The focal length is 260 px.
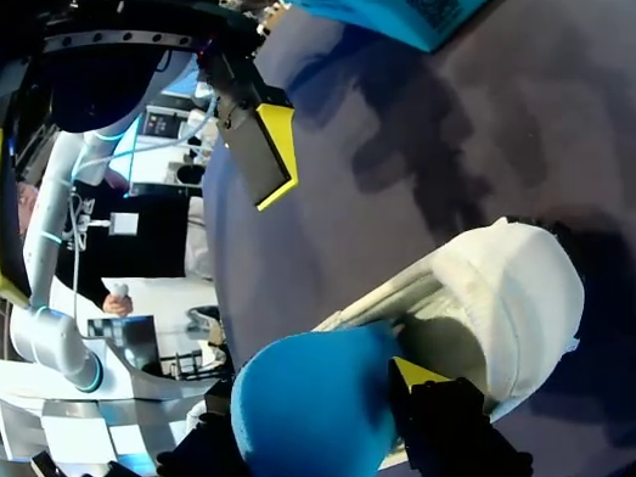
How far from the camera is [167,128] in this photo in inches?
158.65

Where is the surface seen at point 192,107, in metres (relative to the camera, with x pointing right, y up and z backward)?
(-2.477, 2.579, -4.101)

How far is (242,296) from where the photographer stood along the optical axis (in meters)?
0.46

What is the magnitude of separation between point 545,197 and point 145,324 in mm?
2980

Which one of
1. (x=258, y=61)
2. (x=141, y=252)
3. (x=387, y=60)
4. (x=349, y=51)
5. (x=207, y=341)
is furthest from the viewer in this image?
(x=207, y=341)

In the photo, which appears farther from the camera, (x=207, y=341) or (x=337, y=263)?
(x=207, y=341)

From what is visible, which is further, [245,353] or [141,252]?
[141,252]

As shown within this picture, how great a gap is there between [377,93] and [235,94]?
0.14 meters

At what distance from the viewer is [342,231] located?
25.0 centimetres

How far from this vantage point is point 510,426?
0.327ft

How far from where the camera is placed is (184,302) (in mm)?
2669

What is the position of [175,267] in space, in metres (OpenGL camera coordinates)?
(-0.564, -0.098, -0.896)

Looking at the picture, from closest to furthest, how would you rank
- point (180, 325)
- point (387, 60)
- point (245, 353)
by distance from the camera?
point (387, 60) → point (245, 353) → point (180, 325)

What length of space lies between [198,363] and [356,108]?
2744mm

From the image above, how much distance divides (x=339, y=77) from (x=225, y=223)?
16.33 inches

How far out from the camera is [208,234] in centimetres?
71.0

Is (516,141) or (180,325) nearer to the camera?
(516,141)

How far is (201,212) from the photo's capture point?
3.058 ft

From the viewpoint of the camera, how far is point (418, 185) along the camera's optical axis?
0.605ft

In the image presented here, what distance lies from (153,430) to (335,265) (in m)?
0.72

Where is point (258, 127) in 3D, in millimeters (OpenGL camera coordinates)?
(-42, 76, -161)

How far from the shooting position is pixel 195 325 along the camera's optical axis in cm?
208.6

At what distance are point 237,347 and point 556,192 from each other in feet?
1.82
